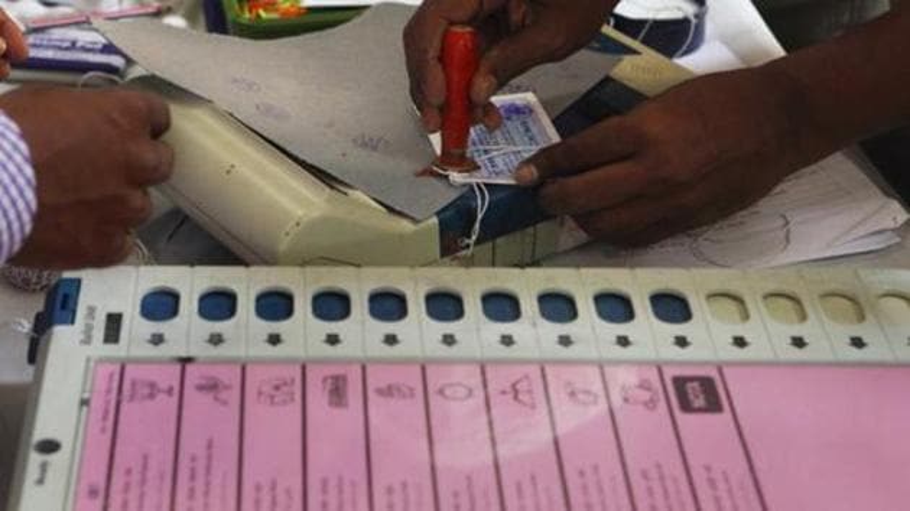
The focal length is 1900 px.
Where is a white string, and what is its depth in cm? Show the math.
Location: (477, 212)
Edges: (454, 172), (473, 253)
Size in pixels = sqrt((473 - 454)**2 + (253 - 172)**2) = 83 px
Real size ~ 4.9 cm
Depth = focal length * real size / size in pixels = 1900 * 4.9 / 83 = 112.2 cm
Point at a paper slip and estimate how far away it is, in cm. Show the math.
Location: (506, 140)
Edges: (452, 182), (543, 110)
Size in pixels = sqrt((543 - 452)**2 + (182 - 110)**2) = 116 px
Real size ~ 7.3 cm
Depth = focal length * real size / size in pixels = 1900 * 7.3 / 116 = 119.6 cm
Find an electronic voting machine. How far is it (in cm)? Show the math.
Location: (345, 214)
Edges: (181, 205), (688, 75)
Size in pixels = sqrt((688 - 181)**2 + (205 - 75)**2) = 523 px
Real size ~ 30.4 cm
Depth = focal length * real size / size in pixels = 1900 * 30.4 / 523 = 110.4 cm
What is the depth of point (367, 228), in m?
1.083
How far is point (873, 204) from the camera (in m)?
1.214
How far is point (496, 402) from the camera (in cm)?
97.0
